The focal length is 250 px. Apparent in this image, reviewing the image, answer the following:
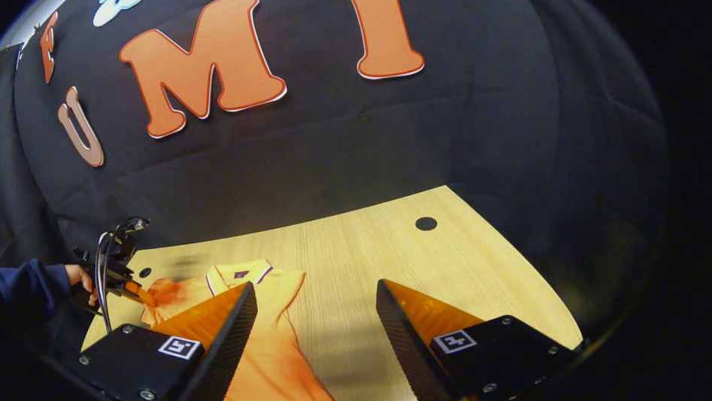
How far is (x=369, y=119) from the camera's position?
51.8 cm

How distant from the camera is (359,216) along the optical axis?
2.230 feet

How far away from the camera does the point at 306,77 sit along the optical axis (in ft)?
1.38

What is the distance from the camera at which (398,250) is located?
0.53 metres

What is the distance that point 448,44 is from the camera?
0.42 meters

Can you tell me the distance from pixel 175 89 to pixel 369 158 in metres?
0.49

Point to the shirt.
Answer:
[269,372]

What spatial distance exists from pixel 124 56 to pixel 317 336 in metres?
0.77

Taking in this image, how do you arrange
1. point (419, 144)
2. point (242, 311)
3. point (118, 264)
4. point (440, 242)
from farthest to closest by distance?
point (419, 144) > point (440, 242) > point (118, 264) > point (242, 311)

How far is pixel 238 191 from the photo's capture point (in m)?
0.57

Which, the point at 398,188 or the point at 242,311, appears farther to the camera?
the point at 398,188

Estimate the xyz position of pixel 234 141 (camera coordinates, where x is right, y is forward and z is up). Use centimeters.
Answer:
(-26.5, 47.3, 14.9)

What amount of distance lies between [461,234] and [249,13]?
0.70 metres

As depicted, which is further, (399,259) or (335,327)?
(399,259)

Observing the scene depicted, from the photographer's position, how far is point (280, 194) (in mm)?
604

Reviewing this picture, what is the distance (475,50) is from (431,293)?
62.2 cm

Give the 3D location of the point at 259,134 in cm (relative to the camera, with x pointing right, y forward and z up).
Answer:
(-20.8, 47.8, 16.3)

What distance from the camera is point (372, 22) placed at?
36.8cm
